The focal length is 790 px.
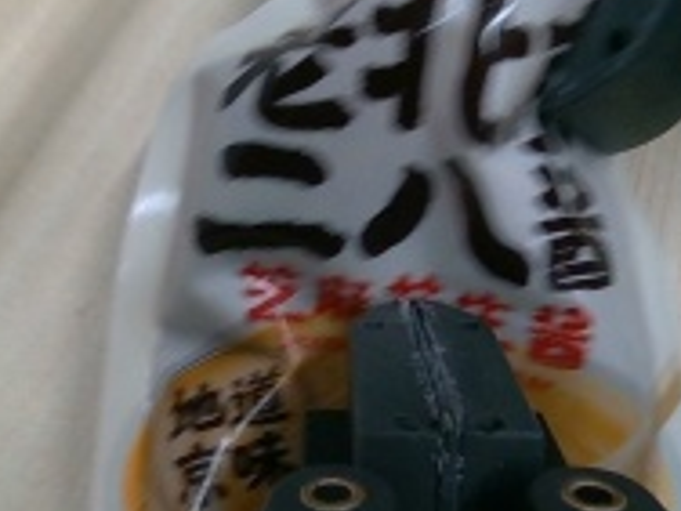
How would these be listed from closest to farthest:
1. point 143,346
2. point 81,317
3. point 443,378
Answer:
point 443,378 < point 143,346 < point 81,317

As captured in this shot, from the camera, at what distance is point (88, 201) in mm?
140

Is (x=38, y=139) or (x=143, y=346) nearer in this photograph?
(x=143, y=346)

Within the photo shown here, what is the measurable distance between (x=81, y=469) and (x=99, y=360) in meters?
0.018

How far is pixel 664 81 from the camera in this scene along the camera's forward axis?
3.90 inches

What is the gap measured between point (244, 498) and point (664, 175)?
108mm

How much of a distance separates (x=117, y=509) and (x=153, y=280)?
2.9 cm

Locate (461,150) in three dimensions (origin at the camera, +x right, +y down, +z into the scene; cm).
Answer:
(1.5, -1.3, 9.7)

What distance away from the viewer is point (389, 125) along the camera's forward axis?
99 millimetres

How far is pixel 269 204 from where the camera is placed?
9.9 cm

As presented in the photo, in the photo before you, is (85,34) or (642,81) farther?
(85,34)

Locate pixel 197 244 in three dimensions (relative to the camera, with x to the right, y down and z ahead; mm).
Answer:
(-18, -1, 98)

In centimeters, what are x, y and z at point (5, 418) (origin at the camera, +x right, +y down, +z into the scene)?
(-5.3, 2.6, 12.2)

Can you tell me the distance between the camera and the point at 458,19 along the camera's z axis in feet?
0.334

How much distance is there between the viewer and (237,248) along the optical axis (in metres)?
0.097

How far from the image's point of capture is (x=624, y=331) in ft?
0.304

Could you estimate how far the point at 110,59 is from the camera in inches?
6.06

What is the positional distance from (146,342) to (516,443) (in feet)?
0.161

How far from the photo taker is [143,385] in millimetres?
94

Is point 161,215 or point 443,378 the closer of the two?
point 443,378

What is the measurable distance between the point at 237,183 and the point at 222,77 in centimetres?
2.1

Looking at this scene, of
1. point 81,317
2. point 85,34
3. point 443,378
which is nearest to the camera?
point 443,378
